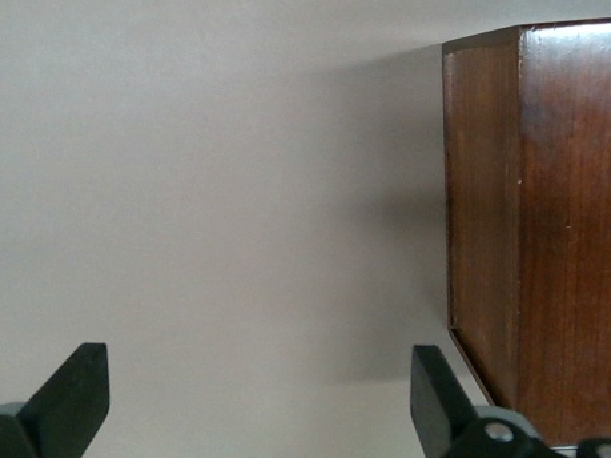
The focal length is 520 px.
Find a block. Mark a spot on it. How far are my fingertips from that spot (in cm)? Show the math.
Where the fingertips would meet: pixel (259, 372), depth ≈ 16.4 cm
Block: pixel (578, 121), depth ≈ 37.6 cm
Ahead = object depth - fingertip depth = 37.6 - 16.4 = 21.2 cm
Right of the fingertips ≈ 22.0 cm
Down from the fingertips ≈ -10.3 cm
Distance = √(ahead² + right² + down²) = √(21.2² + 22.0² + (-10.3)²) = 32.2 cm
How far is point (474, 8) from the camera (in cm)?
56.5
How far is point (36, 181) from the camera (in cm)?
61.5
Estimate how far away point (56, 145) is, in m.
0.61
